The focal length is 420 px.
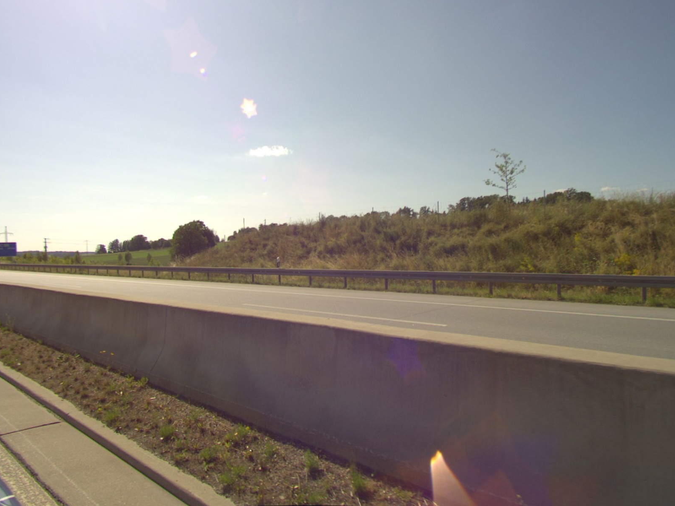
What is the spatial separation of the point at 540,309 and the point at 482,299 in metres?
2.72

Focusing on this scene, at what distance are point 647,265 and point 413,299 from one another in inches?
341

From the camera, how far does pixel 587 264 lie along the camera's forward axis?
16772 mm

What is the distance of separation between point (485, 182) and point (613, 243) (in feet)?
38.8

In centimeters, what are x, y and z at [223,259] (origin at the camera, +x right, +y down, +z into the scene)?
(-869, 46, 3141)

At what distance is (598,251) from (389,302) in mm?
9833

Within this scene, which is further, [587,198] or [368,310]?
[587,198]

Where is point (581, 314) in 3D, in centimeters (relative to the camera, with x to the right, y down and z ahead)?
(531, 131, 966)

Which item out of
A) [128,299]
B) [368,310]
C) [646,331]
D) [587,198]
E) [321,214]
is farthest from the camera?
[321,214]

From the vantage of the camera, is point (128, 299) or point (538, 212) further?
point (538, 212)

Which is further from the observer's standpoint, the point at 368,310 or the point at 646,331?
the point at 368,310

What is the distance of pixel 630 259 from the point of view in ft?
51.8

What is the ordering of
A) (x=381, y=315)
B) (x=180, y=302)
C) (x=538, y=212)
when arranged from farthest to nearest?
1. (x=538, y=212)
2. (x=180, y=302)
3. (x=381, y=315)

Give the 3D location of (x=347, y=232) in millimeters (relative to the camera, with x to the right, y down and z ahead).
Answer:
(574, -1240, 26117)

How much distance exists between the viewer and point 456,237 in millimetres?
21573

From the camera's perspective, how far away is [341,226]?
28.2 meters

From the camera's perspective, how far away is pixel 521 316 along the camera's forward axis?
928 cm

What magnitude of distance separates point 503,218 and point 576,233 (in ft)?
11.8

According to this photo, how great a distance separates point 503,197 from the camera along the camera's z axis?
2206 centimetres

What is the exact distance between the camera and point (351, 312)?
9.95 metres

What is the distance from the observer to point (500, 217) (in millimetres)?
21985

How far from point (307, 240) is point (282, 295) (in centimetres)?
1394

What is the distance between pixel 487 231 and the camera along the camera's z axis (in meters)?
21.3
